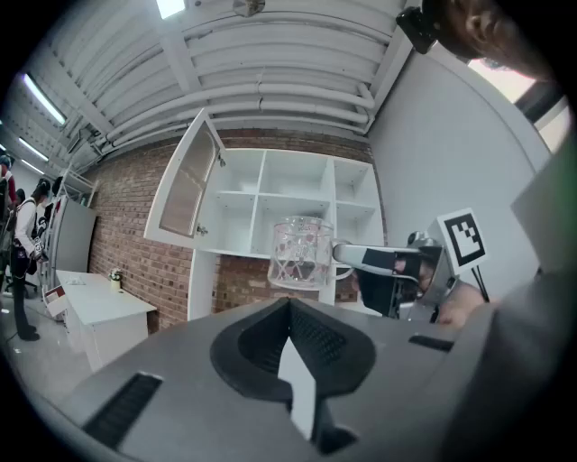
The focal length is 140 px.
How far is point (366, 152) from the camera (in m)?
1.238
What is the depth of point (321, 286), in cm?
16.1
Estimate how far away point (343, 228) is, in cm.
88.9
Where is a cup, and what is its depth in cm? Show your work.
Position in the image: (301, 253)
Opposite edges: (308, 290), (315, 218)
Size in the image = sqrt((315 - 308)^2 + (290 - 218)^2) = 72 px
Real size: about 8.8 cm
Distance from the camera = focal length * real size / size in the image = 140 * 8.8 / 72 = 17.1 cm
